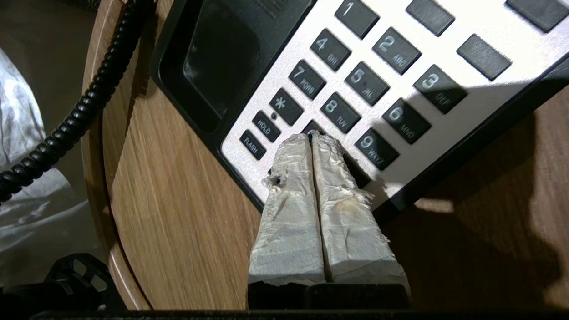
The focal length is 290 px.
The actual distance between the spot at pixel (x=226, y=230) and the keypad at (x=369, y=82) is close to 13.3 cm.
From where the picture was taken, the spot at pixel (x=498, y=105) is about 9.3 cm away.
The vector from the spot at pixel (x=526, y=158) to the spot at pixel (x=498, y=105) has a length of 5.2 cm.
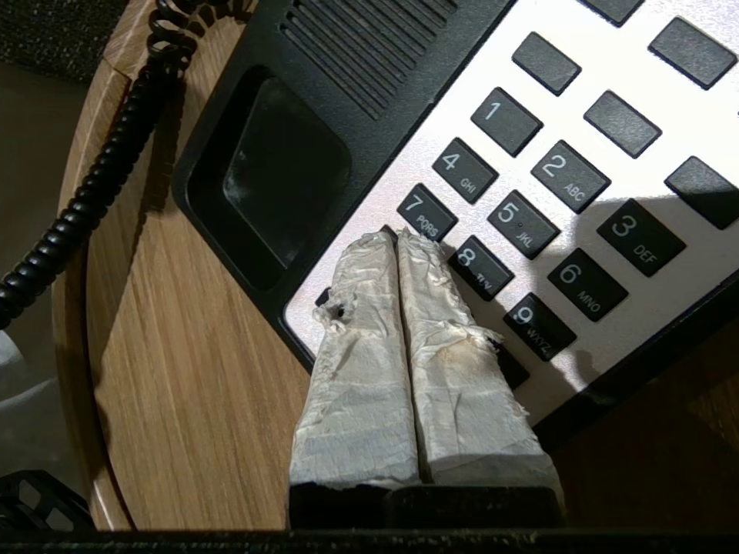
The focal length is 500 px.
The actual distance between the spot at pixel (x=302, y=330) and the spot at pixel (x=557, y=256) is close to 7.9 cm.
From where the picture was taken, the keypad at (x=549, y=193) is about 11.8 cm away.
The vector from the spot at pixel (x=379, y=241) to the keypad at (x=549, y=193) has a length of 4.1 cm.
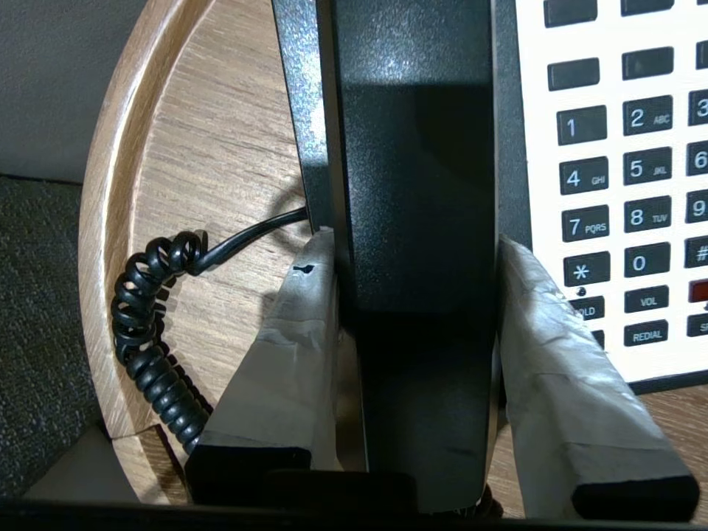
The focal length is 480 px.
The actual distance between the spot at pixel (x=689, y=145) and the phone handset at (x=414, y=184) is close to 11.0 cm.
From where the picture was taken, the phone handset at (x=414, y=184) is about 8.6 cm away.
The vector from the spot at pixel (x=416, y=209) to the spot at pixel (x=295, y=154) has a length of 10.2 cm.
